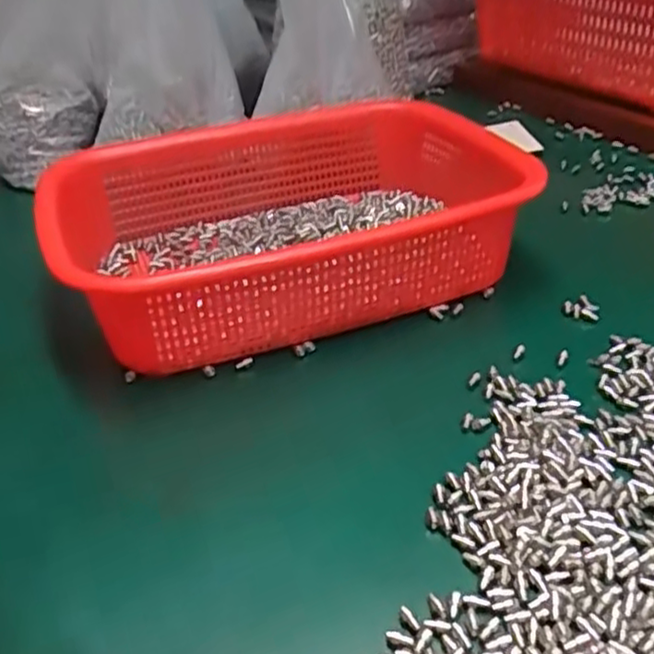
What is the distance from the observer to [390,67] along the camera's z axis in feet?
2.168

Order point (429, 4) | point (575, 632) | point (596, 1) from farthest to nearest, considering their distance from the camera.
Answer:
point (429, 4)
point (596, 1)
point (575, 632)

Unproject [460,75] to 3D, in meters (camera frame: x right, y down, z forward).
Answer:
(0.147, -0.278, 0.781)

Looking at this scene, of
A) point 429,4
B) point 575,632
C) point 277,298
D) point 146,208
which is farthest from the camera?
point 429,4

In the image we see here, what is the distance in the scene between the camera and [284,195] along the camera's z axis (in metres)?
0.546

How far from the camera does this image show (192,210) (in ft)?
1.721

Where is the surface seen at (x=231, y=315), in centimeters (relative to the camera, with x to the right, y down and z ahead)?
(-5.0, -0.6, 37.2)

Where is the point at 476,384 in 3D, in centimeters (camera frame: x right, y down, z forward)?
(7.7, 2.9, 36.5)

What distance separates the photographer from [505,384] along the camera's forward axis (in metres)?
0.361

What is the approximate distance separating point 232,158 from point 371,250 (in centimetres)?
18.0

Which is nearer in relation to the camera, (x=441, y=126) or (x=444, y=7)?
(x=441, y=126)

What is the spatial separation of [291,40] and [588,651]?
1.576ft

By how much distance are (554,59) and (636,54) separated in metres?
0.075

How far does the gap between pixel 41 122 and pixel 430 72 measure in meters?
0.403

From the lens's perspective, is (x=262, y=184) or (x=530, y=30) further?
(x=530, y=30)

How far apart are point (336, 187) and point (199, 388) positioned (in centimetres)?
23.2

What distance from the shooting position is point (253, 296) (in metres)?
0.367

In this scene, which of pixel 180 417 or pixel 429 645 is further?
pixel 180 417

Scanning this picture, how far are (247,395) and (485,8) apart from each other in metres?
0.529

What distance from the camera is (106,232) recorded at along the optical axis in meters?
0.508

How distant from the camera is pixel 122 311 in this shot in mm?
350

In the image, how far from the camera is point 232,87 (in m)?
0.602

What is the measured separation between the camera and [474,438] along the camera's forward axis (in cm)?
34.0
